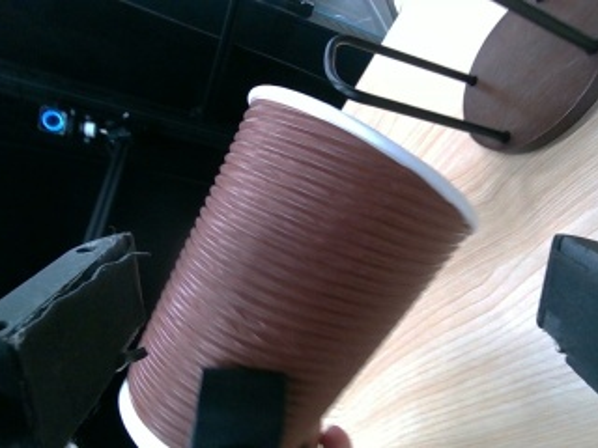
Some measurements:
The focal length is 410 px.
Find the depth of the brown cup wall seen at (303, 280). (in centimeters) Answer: 8.8
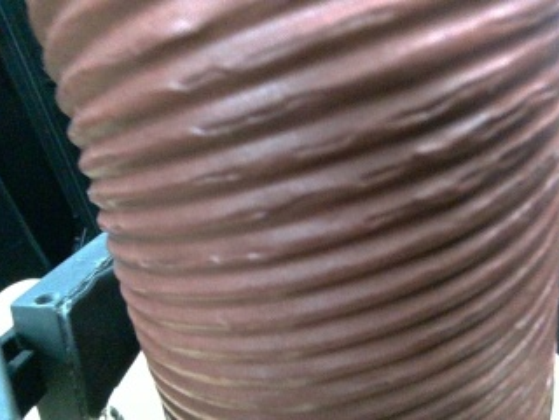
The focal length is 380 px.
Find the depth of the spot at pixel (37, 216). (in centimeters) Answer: 128.0
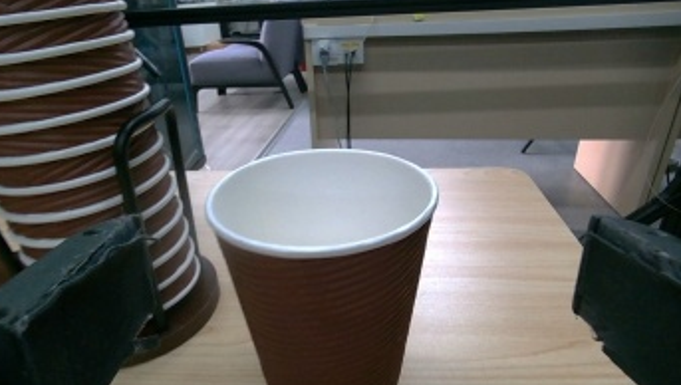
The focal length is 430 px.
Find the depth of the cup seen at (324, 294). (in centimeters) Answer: 13.9
